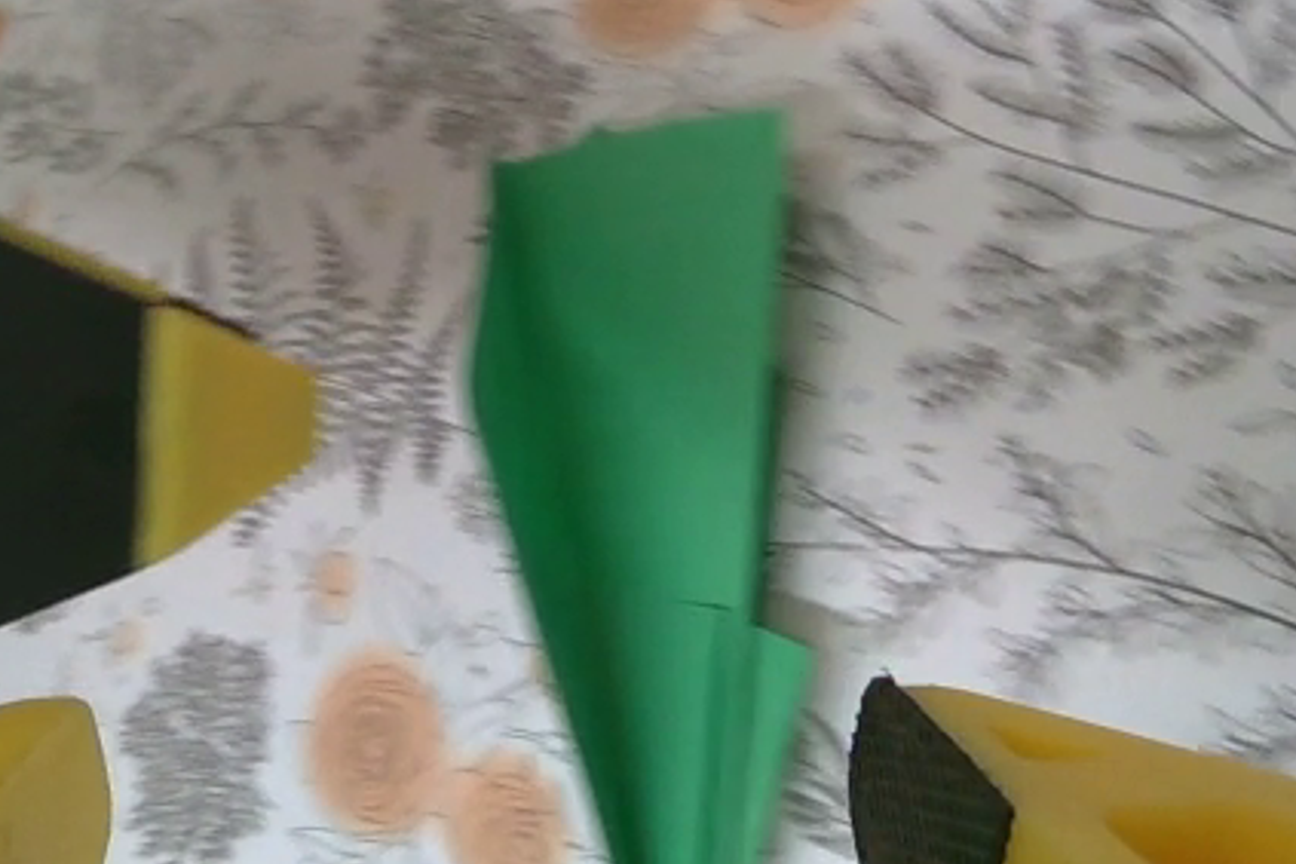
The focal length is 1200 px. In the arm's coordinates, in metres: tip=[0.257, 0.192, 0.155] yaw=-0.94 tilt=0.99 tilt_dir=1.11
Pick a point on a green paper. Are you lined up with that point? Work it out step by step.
Green paper: at (629, 323)
Going straight down, the gripper lands at: (977, 762)
Gap right in the picture ≈ -0.050 m
Gap up in the picture ≈ 0.087 m
Picture right, in the arm's axes = (cos(yaw), sin(yaw)) = (cos(-0.94), sin(-0.94)) = (0.590, -0.808)
Picture up, in the arm's axes = (-sin(yaw), cos(yaw)) = (0.808, 0.590)
Move = gap right * picture right + gap up * picture up = -0.050 * (0.590, -0.808) + 0.087 * (0.808, 0.590) = (0.041, 0.092) m
New position = tip + move = (0.257, 0.192) + (0.041, 0.092) = (0.298, 0.284) m
Distance to move = sqrt(0.041^2 + 0.092^2) = 0.101 m
Lined up (within 0.02 m)? 0.101 >= 0.02, so no
